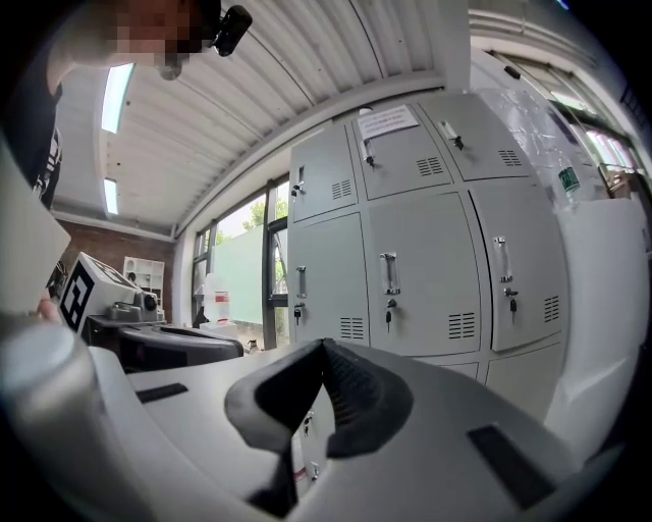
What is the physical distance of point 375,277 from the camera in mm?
406

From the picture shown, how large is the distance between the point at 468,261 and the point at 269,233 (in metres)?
1.718

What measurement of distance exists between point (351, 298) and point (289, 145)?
1.680 metres

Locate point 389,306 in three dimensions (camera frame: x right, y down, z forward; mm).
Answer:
(163, 114, 367)

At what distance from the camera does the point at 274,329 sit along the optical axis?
1613 millimetres

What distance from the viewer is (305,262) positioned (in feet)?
1.719

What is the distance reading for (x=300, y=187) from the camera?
588 millimetres

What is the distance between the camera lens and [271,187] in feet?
5.829

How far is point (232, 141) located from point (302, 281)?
205.1 cm

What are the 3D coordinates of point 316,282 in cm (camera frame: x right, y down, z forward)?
(-3.0, 6.9, 49.3)

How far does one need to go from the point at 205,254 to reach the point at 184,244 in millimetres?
745

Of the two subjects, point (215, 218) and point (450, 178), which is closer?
point (450, 178)

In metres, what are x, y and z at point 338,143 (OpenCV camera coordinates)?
(0.053, -0.481, 0.533)

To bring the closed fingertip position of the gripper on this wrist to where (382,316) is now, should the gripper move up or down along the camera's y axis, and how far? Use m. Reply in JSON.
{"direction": "down", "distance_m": 0.092}

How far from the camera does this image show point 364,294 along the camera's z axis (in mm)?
414

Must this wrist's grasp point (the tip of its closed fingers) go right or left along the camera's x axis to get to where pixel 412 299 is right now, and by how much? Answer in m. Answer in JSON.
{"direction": "right", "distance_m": 0.224}

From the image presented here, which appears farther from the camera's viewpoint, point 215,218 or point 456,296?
point 215,218

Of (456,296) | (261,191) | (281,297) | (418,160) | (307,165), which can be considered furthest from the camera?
(261,191)

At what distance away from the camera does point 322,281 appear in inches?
18.97

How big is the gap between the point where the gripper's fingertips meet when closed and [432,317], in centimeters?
35.2

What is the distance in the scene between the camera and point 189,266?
8.899 feet

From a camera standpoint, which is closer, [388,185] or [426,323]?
[426,323]

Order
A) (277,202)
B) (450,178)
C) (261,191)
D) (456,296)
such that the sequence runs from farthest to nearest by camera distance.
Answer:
(261,191) > (277,202) > (450,178) > (456,296)

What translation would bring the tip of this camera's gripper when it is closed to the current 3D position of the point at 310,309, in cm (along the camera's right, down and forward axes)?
(-4.3, 10.4, 38.3)

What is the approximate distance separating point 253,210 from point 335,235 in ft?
6.606

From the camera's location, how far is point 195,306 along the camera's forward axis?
2581 millimetres

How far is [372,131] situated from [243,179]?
1883mm
